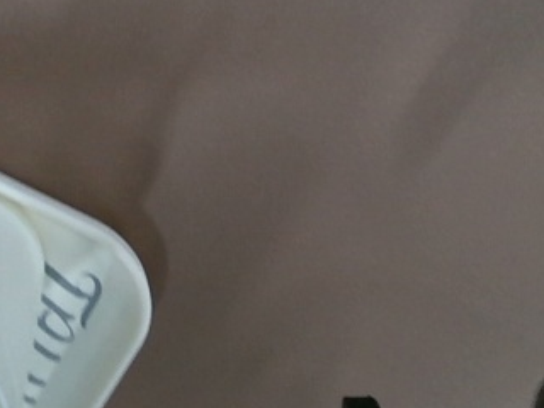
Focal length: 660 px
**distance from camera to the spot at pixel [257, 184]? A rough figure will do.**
approx. 220 millimeters

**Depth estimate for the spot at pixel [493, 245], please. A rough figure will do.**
approx. 239 millimeters

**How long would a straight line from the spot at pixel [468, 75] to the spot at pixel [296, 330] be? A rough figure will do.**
approx. 107 millimeters

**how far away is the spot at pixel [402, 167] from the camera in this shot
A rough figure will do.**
approx. 223 millimeters

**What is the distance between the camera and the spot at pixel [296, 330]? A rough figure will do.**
approx. 246 millimeters

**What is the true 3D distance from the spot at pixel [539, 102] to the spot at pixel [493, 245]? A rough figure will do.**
approx. 52 millimeters

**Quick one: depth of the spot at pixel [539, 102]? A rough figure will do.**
approx. 218 millimeters

